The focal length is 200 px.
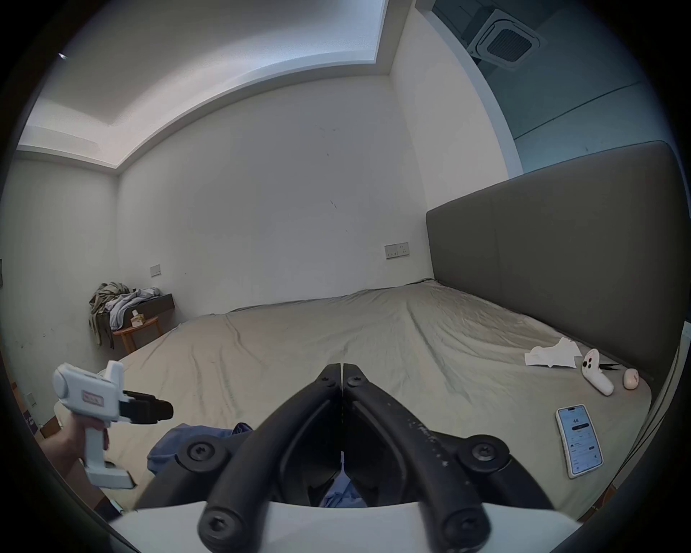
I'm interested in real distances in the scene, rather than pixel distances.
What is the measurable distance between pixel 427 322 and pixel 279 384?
584 millimetres

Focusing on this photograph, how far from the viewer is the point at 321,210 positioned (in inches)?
54.72

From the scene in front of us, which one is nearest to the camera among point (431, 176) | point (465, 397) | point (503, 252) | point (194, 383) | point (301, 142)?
point (465, 397)

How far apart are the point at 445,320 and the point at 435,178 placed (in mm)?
952

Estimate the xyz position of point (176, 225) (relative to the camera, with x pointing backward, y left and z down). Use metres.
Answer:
(-1.369, 1.499, -0.460)

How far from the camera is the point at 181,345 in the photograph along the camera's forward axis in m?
0.827

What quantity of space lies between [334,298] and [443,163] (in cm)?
113.7

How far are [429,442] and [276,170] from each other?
5.388ft

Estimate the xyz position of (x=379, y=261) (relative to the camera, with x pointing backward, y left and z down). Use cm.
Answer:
(-144.5, -23.9, -11.4)

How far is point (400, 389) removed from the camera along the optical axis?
1.387 feet

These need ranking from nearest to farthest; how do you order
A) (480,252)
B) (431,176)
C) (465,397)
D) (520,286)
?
(465,397)
(520,286)
(480,252)
(431,176)

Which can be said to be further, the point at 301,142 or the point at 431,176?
the point at 301,142

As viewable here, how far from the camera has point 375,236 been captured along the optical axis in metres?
1.421

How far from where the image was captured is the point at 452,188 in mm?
1000

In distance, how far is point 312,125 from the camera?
129.2 centimetres

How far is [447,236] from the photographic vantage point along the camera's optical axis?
42.42 inches

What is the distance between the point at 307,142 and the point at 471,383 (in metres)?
1.678

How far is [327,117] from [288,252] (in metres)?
1.118

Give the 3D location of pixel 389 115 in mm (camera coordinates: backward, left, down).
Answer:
(-1284, -356, -1305)

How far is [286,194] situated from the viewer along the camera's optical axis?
137.0cm

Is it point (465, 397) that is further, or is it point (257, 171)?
point (257, 171)

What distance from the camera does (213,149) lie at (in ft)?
4.226

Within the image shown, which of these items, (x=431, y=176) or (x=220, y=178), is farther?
(x=220, y=178)
